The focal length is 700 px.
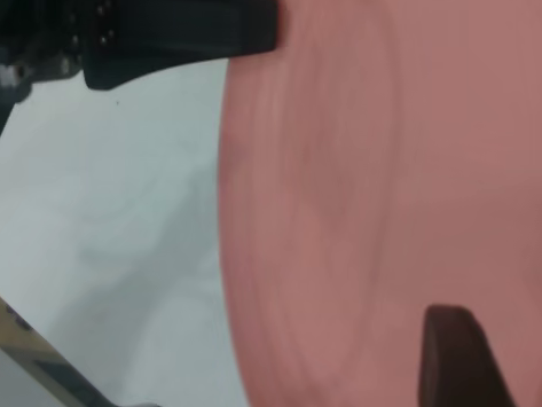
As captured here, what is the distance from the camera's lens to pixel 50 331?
2.083 ft

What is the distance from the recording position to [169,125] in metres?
0.603

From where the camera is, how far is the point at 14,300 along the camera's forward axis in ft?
2.253

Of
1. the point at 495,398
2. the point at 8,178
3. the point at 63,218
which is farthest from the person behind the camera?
the point at 8,178

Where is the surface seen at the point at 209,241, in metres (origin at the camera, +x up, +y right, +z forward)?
(-0.029, -0.047, 0.530)

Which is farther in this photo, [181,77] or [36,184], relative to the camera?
[36,184]

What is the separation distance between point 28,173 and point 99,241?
0.172m

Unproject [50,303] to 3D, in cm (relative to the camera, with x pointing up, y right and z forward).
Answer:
(-9.1, -20.2, 64.9)

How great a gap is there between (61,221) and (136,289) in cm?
14.7

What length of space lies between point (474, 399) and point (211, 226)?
0.445 metres

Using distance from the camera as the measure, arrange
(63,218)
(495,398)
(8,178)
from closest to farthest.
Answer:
(495,398), (63,218), (8,178)

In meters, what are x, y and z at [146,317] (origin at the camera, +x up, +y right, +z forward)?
(-0.090, -0.099, 0.558)

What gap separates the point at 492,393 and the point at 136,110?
1.911 ft

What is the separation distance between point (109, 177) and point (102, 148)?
3.7 cm

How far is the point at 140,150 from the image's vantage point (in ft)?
2.043

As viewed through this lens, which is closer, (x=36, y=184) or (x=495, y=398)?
(x=495, y=398)

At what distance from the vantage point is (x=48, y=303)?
65.2 cm

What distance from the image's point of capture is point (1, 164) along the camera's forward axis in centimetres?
78.9

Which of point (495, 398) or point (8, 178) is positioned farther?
point (8, 178)

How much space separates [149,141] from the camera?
0.618m

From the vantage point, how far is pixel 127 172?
627 mm

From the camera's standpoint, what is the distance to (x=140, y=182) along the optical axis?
2.000 feet

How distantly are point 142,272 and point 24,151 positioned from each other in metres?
0.273
